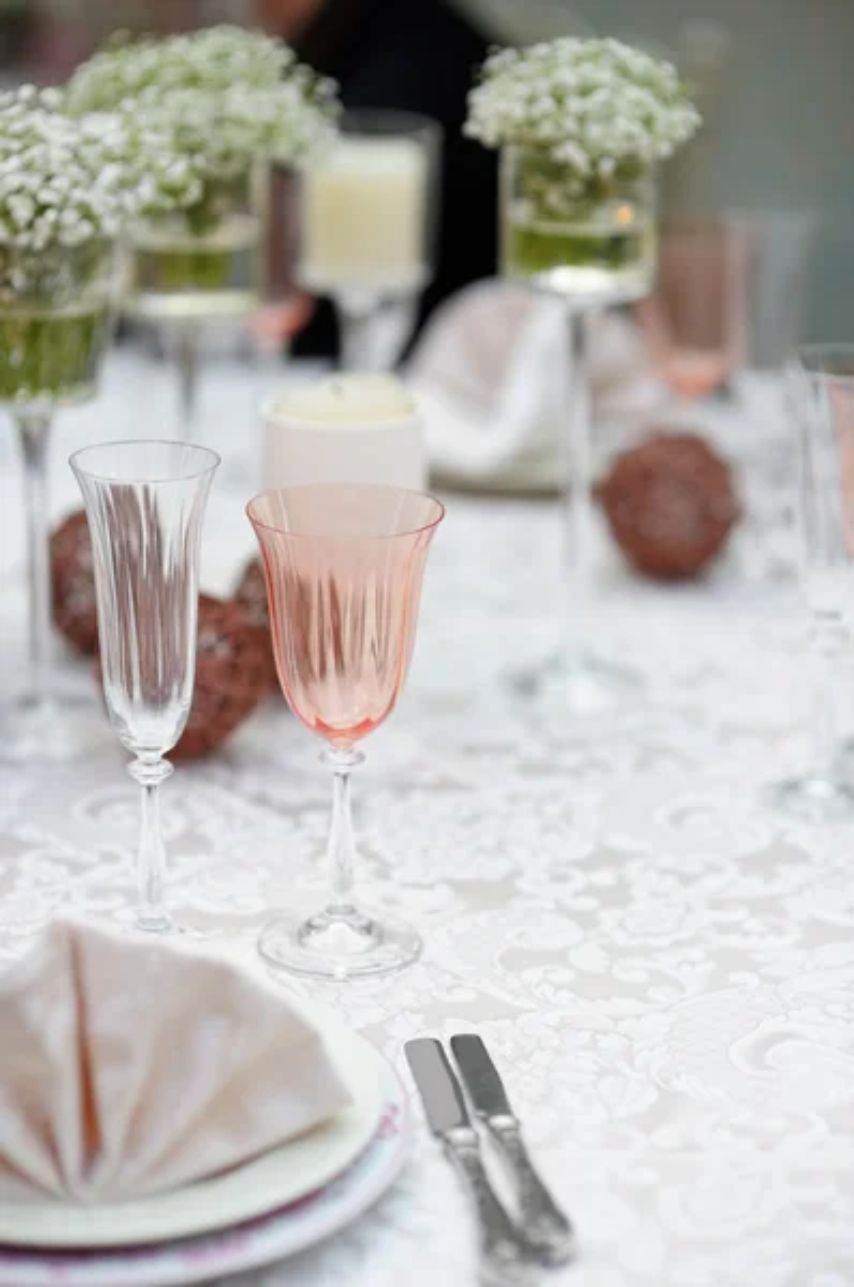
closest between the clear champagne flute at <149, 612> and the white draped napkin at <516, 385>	clear champagne flute
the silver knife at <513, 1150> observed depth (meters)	1.11
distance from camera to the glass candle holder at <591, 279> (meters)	1.60
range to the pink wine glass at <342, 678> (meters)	1.23
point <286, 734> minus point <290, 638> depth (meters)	0.32
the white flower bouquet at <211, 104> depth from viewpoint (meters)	1.67
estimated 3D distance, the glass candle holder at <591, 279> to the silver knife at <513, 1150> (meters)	0.63
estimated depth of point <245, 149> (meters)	1.70
